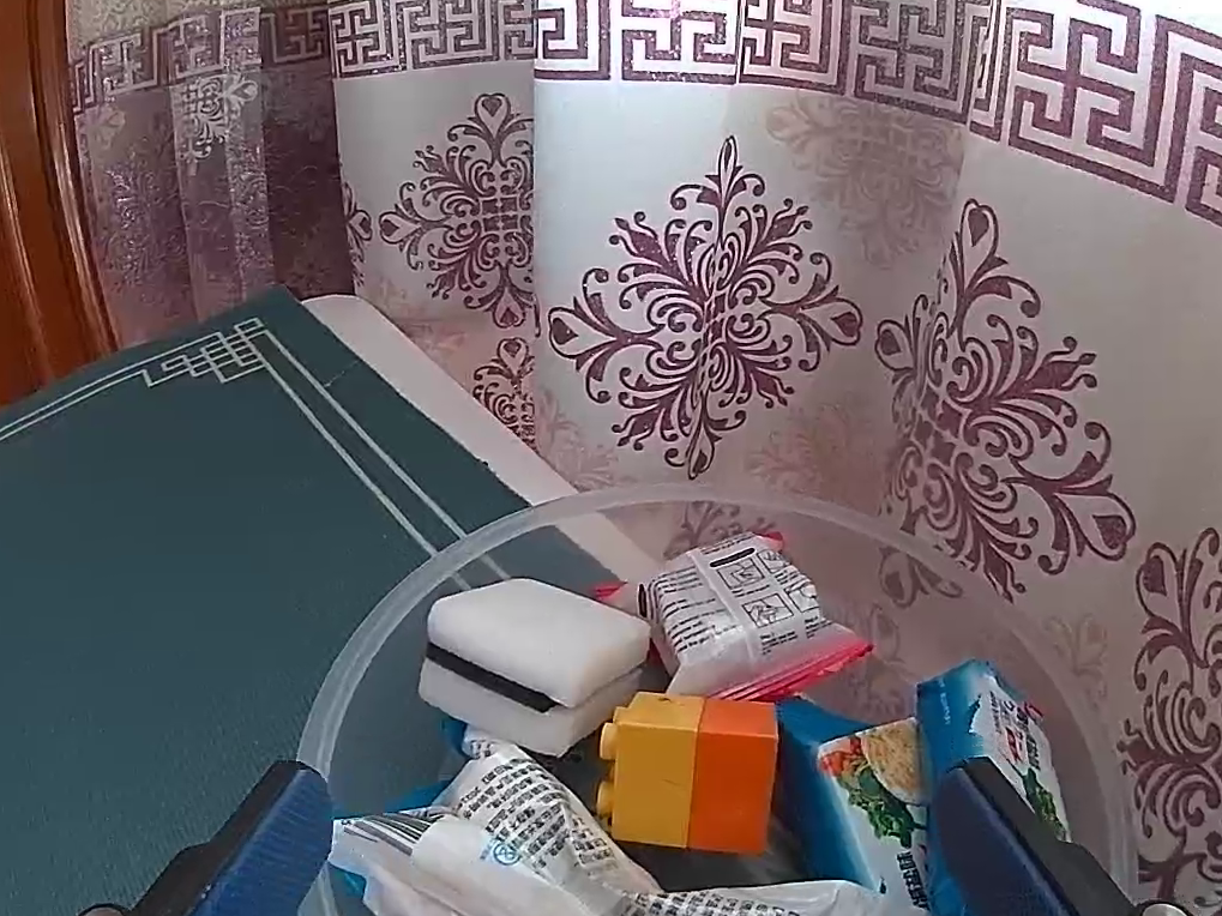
What's the end-to-end length of the white sponge block near (555, 642)? [inches] Roughly is fine. Just the number.
Answer:
2
Quick check: the yellow-and-orange studded toy brick wider than 0.97in?
Answer:
yes
